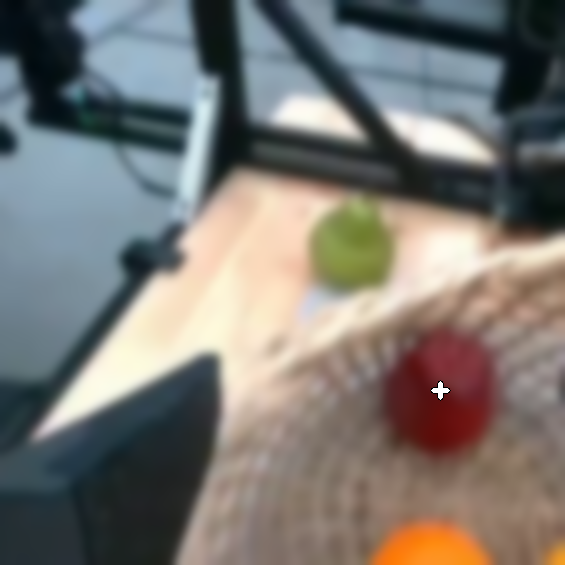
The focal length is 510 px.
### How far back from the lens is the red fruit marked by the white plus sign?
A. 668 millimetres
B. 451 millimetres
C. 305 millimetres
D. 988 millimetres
C

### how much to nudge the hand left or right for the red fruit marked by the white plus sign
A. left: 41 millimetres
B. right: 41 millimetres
B

